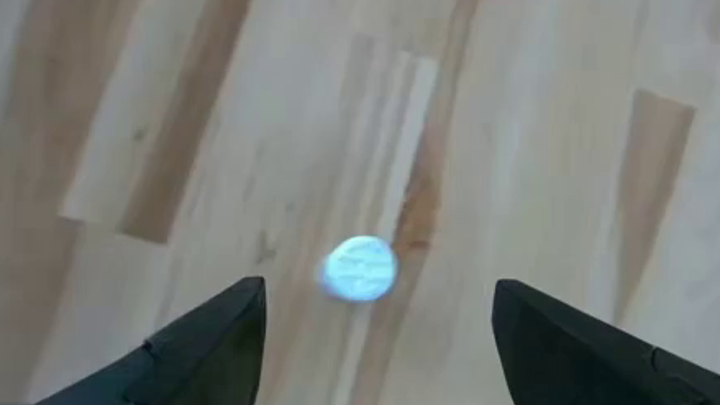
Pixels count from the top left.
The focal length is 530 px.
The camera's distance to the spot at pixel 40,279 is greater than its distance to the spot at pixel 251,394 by 0.110 meters.
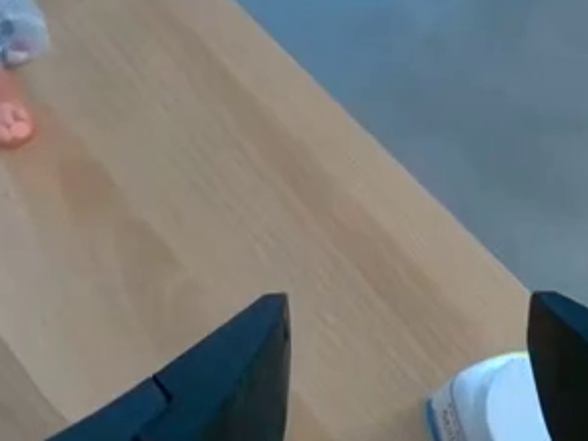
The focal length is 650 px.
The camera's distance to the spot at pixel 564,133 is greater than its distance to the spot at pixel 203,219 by 1.213 meters.
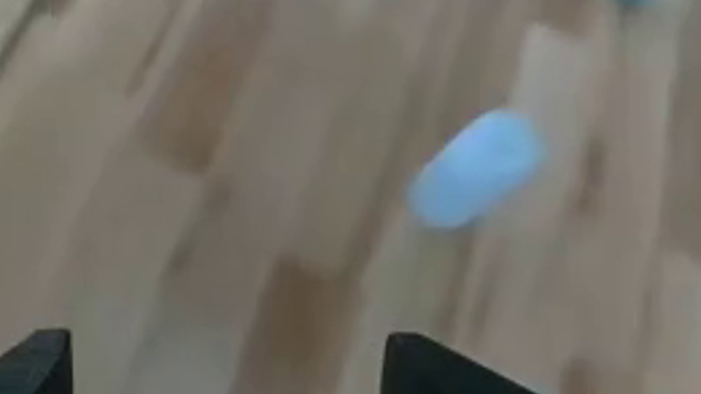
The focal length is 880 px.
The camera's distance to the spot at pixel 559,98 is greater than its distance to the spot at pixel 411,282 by 0.082 meters.
